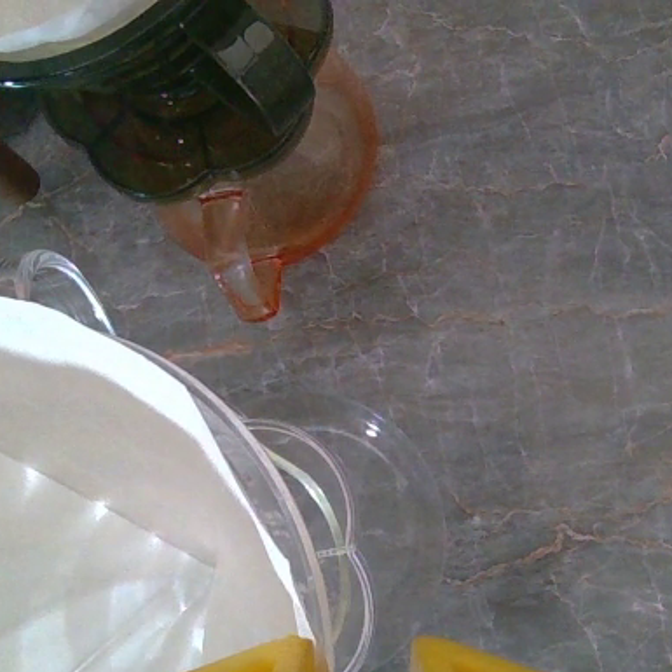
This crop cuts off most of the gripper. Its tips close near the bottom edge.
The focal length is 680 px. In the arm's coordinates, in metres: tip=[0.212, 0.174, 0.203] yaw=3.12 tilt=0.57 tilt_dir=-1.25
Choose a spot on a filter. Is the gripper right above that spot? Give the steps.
Filter: pixel (7, 507)
Going straight down, the gripper lands at: (460, 537)
Offset right in the image ≈ -0.079 m
Offset up in the image ≈ 0.019 m
Image right, in the arm's axes = (cos(yaw), sin(yaw)) = (cos(3.12), sin(3.12)) = (-1.000, 0.022)
Image up, in the arm's axes = (-sin(yaw), cos(yaw)) = (-0.022, -1.000)
Move = offset right * image right + offset up * image up = -0.079 * (-1.000, 0.022) + 0.019 * (-0.022, -1.000) = (0.079, -0.021) m
New position = tip + move = (0.212, 0.174) + (0.079, -0.021) = (0.291, 0.153) m
Length of the move = sqrt(0.079^2 + (-0.021)^2) = 0.082 m
Lined up (within 0.02 m)? 0.082 >= 0.02, so no
